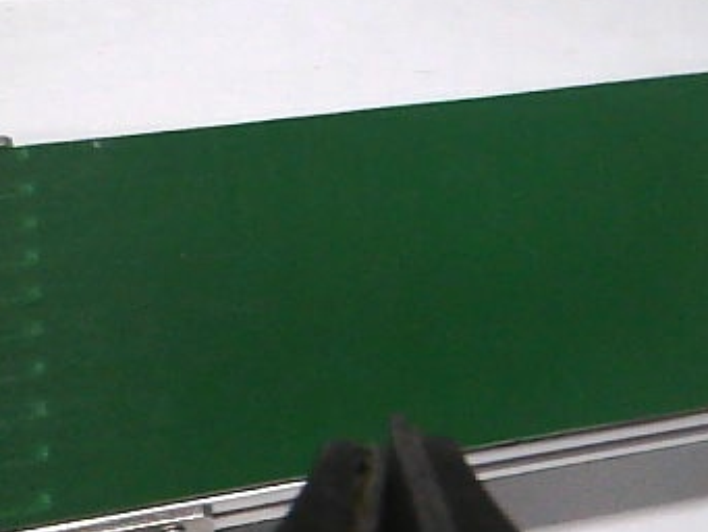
How much distance separates the camera from the point at column 1, row 412? Give it in cm.
approx. 30.9cm

What's the depth to the point at column 522, row 7? Give it in cm.
approx. 54.6cm

Of the point at column 611, row 285 and the point at column 327, row 7, which one is farther from the camera?
the point at column 327, row 7

Report the depth value at the point at column 86, row 42. Give it in cm.
approx. 51.0cm

what's the real distance the point at column 1, row 412 to the point at column 522, row 7
Give it in cm.
approx. 35.8cm

